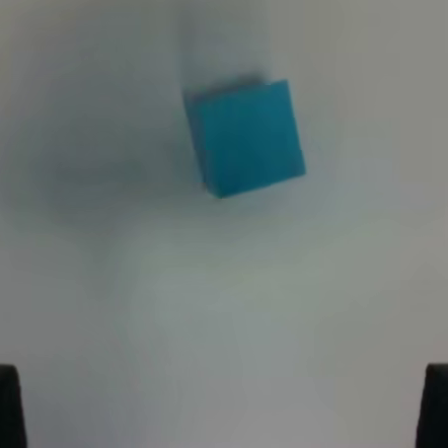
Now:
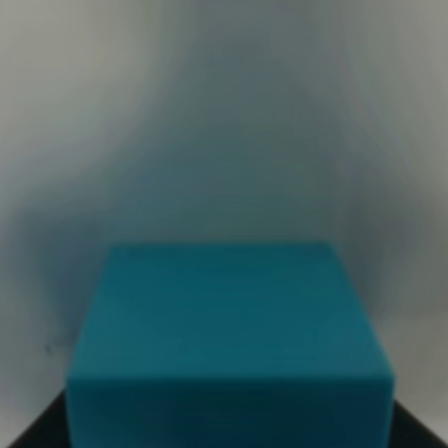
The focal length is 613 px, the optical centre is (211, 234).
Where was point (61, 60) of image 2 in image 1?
[144, 22]
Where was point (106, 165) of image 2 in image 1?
[162, 62]
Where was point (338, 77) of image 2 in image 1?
[241, 20]
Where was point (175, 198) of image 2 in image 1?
[189, 74]
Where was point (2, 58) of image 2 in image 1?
[123, 23]
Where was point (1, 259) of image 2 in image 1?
[122, 108]
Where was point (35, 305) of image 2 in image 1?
[136, 128]
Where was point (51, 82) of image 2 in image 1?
[141, 31]
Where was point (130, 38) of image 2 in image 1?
[168, 12]
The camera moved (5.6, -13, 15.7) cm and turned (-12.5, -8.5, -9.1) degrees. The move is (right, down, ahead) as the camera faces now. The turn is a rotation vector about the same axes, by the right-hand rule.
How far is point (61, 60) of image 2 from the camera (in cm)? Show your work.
Same point in image 1: (144, 22)
Lens distortion: small
Corrected for the turn = (144, 22) rotated by (12.5, 8.5, 9.1) degrees = (282, -144)
Parallax in x = 282 - 61 = 221 px
Pixels from centre = 282 - 211 = 71 px
Depth = (focal length × move right - pixels from centre × move ahead) / parallax = (613 × 5.6 - 71 × 15.7) / 221 = (3432.8 - 1114.7) / 221 = 2318.1 / 221 = 10.5 cm
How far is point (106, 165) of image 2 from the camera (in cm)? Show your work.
Same point in image 1: (162, 62)
Lens distortion: small
Corrected for the turn = (162, 62) rotated by (12.5, 8.5, 9.1) degrees = (295, -93)
Parallax in y = -93 - 165 = -258 px
Pixels from centre = -93 - 234 = -327 px
Depth = (focal length × move down - pixels from centre × move ahead) / parallax = (613 × (-13) - (-327) × 15.7) / (-258) = (-7969 - (-5133.9)) / (-258) = -2835.1 / (-258) = 11.0 cm
